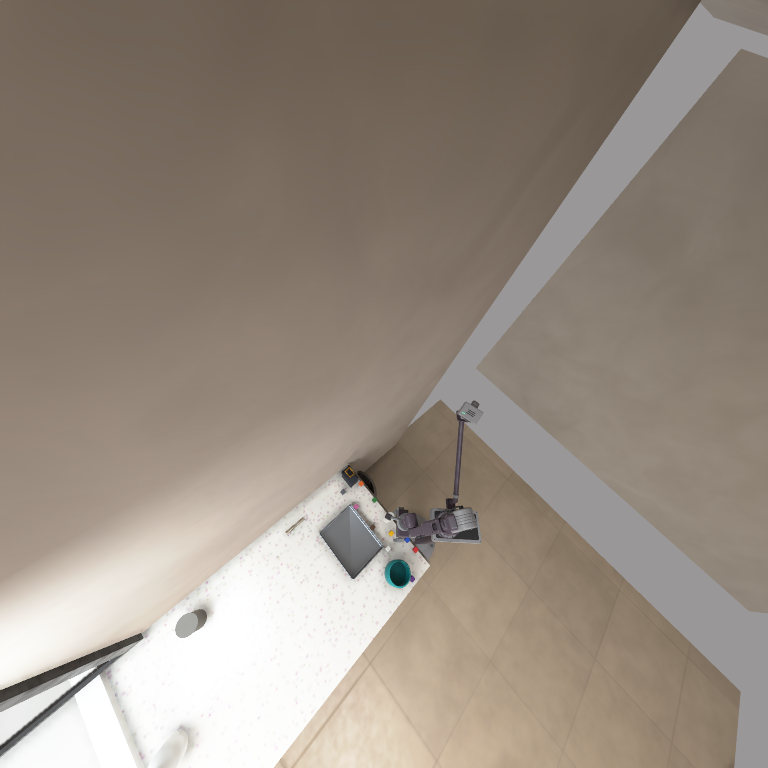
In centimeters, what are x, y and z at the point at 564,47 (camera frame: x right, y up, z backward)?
(24.4, 45.5, -37.9)

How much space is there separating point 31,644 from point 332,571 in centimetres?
94.9

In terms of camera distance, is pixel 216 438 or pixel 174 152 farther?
pixel 216 438

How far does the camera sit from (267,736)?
100.2 cm

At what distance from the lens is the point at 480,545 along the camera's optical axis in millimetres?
2336

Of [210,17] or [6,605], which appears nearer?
[210,17]

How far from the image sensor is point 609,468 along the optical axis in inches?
109.58

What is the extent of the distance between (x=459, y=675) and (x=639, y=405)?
2.427 metres

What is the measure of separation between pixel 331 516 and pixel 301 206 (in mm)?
1426

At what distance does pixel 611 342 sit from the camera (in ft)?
7.305

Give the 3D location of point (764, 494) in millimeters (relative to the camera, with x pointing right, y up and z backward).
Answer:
(2736, -795, -2016)

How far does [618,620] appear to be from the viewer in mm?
2252

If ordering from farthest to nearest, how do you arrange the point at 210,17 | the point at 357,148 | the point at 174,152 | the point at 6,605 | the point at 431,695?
the point at 431,695
the point at 6,605
the point at 357,148
the point at 174,152
the point at 210,17

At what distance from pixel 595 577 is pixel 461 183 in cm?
323.9

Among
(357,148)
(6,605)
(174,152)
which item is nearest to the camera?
(174,152)

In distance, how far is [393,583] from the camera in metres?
1.250

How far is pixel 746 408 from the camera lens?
1.859 m

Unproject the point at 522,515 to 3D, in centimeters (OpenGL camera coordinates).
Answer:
(125.7, -119.3, -254.5)

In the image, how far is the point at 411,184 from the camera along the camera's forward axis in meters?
0.364

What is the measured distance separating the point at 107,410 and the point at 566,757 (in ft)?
10.248

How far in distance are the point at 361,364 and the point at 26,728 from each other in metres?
1.560

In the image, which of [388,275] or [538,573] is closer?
[388,275]

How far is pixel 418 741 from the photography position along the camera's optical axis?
1682 millimetres
